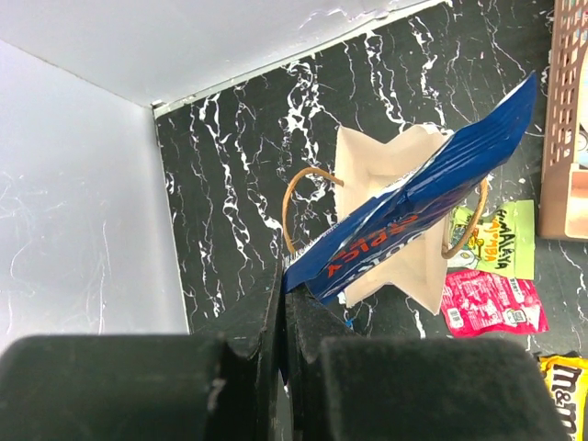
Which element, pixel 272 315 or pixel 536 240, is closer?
pixel 272 315

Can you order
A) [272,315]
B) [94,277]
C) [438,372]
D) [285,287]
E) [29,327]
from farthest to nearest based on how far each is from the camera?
[94,277] → [29,327] → [285,287] → [272,315] → [438,372]

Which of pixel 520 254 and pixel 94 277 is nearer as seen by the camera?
pixel 520 254

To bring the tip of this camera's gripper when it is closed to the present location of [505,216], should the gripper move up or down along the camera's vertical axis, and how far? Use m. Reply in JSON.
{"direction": "up", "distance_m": 0.027}

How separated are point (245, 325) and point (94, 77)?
1.904ft

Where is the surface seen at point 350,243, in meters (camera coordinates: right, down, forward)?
(0.021, 0.007, 0.121)

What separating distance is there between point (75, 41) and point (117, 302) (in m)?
0.347

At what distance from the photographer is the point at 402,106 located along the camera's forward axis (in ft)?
1.572

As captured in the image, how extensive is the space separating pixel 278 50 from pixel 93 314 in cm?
45.1

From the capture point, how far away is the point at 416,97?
1.553 ft

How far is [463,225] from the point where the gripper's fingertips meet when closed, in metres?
0.346

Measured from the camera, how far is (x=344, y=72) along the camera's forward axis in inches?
20.06

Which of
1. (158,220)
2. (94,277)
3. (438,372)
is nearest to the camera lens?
(438,372)

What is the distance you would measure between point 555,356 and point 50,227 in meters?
0.605

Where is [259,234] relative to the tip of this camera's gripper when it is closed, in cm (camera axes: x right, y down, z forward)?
(-4.0, -0.1, 39.3)

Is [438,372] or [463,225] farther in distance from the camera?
[463,225]

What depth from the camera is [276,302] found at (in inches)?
3.80

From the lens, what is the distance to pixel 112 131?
559 millimetres

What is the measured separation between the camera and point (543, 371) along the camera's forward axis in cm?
39.0

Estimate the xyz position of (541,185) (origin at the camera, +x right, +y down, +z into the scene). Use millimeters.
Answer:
(298, -44, 418)

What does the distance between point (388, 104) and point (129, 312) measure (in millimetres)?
464

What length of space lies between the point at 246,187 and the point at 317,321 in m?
0.482

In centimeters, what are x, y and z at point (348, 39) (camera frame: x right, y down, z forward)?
(8.8, -26.1, 51.0)

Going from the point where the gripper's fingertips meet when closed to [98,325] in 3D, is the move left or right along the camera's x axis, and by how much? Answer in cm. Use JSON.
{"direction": "left", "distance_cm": 24.2}

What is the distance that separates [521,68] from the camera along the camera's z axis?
43.1 centimetres

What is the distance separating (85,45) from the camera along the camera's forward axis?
466 mm

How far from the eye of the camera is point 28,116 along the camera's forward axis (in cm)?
43.5
